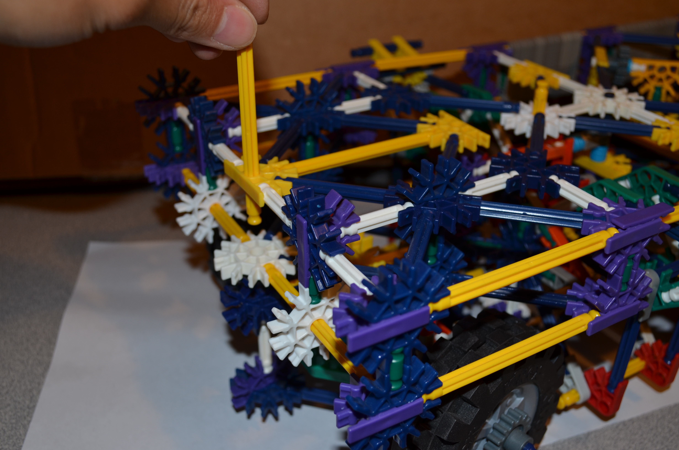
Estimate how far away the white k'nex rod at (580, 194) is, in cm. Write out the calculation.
Edge pixels: (549, 176), (611, 210)
Physical size ≈ 2.8 cm
Size in the image = sqrt((611 - 549)^2 + (210 - 176)^2) = 71 px
Focal length ≈ 730 px
Distance = focal length * physical size / size in the image = 730 * 2.8 / 71 = 28.8 cm
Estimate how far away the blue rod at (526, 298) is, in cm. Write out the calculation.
Edge pixels: (483, 295), (579, 299)
Physical size ≈ 3.9 cm
Size in the image = sqrt((579 - 483)^2 + (299 - 295)^2) = 96 px
Distance = focal length * physical size / size in the image = 730 * 3.9 / 96 = 29.7 cm
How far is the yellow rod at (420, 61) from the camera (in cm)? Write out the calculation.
Edge pixels: (374, 66), (465, 54)
Physical size ≈ 5.6 cm
Size in the image = sqrt((465 - 374)^2 + (66 - 54)^2) = 92 px
Distance = focal length * physical size / size in the image = 730 * 5.6 / 92 = 44.4 cm
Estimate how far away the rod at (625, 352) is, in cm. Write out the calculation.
Edge pixels: (636, 314), (613, 391)
Physical size ≈ 3.5 cm
Size in the image = sqrt((636 - 613)^2 + (391 - 314)^2) = 80 px
Distance = focal length * physical size / size in the image = 730 * 3.5 / 80 = 31.9 cm
